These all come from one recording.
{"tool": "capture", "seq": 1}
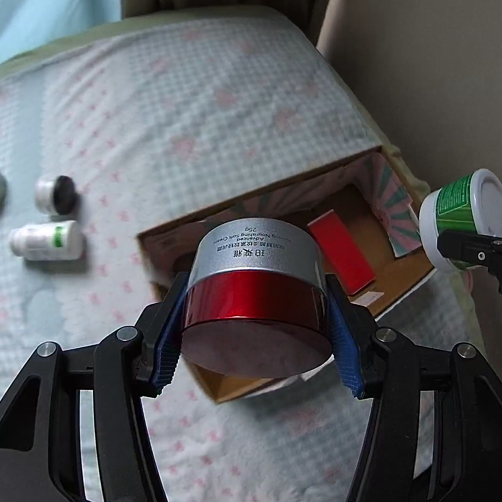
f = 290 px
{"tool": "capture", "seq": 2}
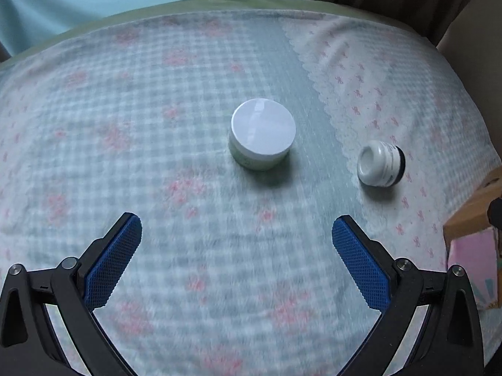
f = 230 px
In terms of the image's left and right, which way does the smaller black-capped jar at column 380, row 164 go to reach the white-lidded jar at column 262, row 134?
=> left
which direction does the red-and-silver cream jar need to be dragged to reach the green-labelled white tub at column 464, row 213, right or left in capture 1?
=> right
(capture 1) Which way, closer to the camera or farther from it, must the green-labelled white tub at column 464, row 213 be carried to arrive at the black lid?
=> farther
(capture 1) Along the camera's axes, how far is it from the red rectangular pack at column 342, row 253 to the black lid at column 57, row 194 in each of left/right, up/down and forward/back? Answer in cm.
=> left: 37.0 / up: 7.4 / back: 3.5
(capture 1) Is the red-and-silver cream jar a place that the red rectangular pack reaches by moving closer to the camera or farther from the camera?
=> closer
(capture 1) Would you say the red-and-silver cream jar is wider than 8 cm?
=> no
